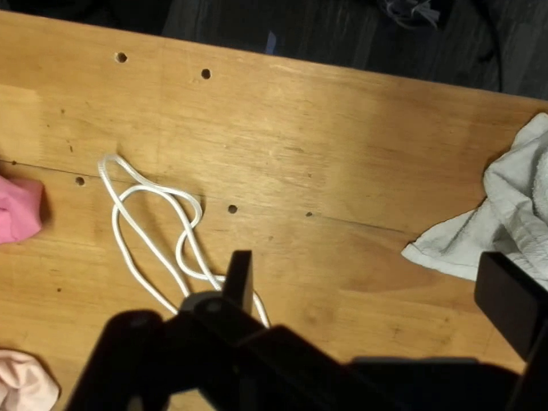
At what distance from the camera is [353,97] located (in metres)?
0.389

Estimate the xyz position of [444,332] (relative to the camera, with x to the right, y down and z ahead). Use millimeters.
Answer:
(181, 135, 437)

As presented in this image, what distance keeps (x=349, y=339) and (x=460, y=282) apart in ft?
0.432

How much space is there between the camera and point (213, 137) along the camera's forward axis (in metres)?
0.412

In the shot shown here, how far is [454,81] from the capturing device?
126.4 cm

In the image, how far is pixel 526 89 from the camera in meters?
1.249

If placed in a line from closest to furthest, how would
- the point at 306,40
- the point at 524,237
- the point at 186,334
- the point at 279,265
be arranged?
the point at 186,334 → the point at 524,237 → the point at 279,265 → the point at 306,40

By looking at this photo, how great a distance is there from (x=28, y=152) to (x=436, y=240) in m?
0.420

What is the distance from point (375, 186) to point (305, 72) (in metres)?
0.128

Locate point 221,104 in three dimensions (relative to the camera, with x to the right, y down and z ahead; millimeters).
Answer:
(-50, -97, 403)

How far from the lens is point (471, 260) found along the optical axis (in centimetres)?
40.6

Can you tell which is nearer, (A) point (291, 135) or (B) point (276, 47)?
(A) point (291, 135)

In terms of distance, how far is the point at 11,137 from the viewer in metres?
0.432

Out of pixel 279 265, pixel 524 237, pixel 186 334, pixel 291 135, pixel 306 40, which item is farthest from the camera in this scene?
pixel 306 40

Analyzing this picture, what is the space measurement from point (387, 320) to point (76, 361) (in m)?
0.366

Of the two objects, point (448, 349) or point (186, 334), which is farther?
point (448, 349)

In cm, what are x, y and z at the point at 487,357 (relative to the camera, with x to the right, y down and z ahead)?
(22.9, 16.3, 44.0)

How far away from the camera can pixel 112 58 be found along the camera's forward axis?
403 millimetres

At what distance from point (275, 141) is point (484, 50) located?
110.5 cm

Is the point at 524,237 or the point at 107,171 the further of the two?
the point at 107,171

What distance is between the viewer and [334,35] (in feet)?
4.147

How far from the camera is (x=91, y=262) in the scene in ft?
1.516

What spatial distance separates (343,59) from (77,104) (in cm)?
101.8
